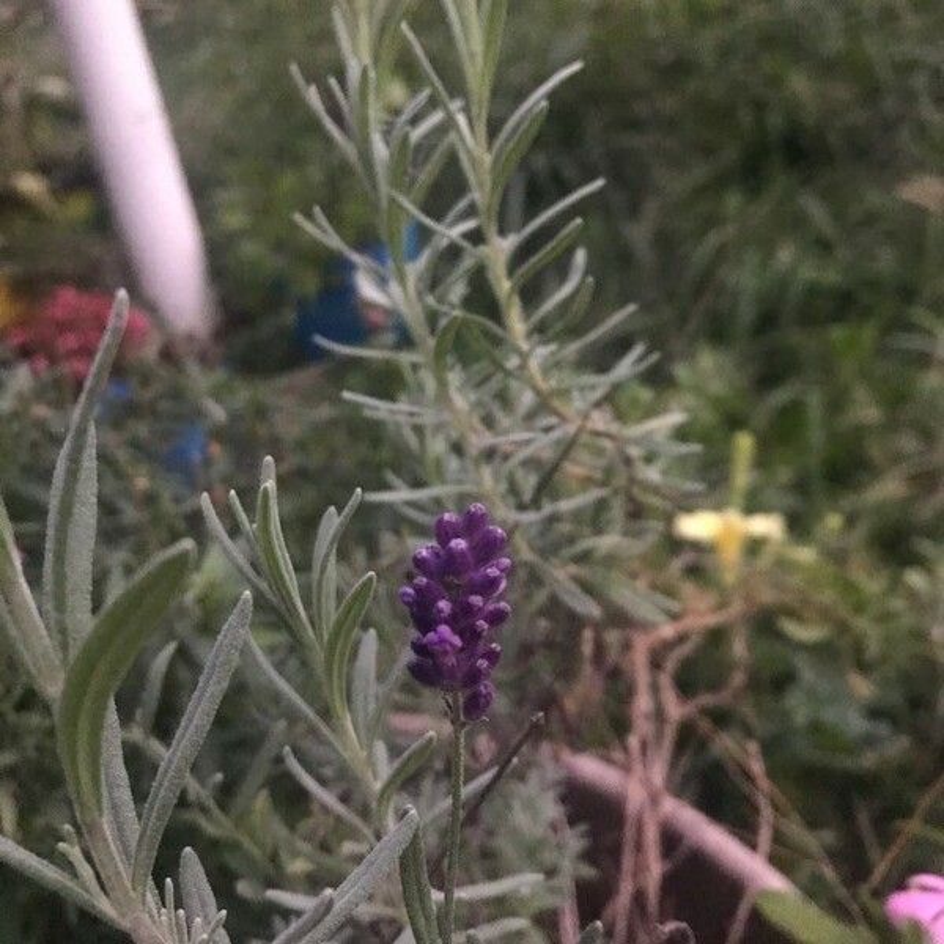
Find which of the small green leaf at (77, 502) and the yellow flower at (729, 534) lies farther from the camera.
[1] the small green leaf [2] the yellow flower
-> [2] the yellow flower
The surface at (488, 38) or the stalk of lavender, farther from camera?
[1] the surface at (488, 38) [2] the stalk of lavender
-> [1] the surface at (488, 38)
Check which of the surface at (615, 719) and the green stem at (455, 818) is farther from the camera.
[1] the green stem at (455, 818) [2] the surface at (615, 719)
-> [2] the surface at (615, 719)
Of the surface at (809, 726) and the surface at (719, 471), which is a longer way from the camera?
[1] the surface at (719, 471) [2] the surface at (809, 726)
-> [1] the surface at (719, 471)
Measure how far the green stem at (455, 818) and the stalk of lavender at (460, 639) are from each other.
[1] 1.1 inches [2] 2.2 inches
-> [1] 1.1 inches
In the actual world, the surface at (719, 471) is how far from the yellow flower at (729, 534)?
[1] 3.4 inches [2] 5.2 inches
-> [1] 3.4 inches
